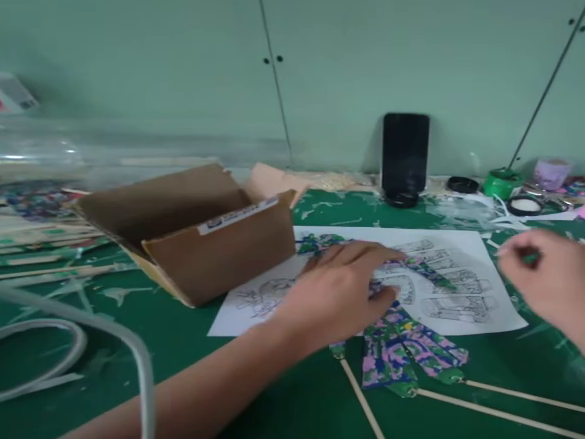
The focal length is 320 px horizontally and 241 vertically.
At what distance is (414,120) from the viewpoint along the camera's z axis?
20.26 inches

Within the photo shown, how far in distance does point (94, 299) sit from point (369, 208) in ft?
1.14

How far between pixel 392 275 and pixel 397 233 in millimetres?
97

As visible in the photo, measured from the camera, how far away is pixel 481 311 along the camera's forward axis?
0.28m

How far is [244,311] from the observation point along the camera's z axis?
32.7 cm

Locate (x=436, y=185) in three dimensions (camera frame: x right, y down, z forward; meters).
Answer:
(0.242, -0.082, 0.533)

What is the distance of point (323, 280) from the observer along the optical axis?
0.845 feet

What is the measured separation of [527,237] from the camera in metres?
0.23

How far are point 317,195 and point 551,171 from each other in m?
0.41

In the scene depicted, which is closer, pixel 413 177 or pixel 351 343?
pixel 351 343

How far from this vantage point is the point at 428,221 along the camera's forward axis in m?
0.44

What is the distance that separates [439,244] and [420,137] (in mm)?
247

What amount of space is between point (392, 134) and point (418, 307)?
37.0cm

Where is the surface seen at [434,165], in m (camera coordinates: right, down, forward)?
(0.254, -0.134, 0.573)

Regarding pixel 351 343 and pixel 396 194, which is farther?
pixel 396 194

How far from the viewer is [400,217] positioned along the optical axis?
1.499 ft

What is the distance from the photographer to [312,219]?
0.48 meters

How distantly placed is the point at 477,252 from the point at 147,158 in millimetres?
570

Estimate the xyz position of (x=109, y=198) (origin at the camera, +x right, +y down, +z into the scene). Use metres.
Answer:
(-0.148, -0.019, 0.346)

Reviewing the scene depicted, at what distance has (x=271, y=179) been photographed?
0.38m
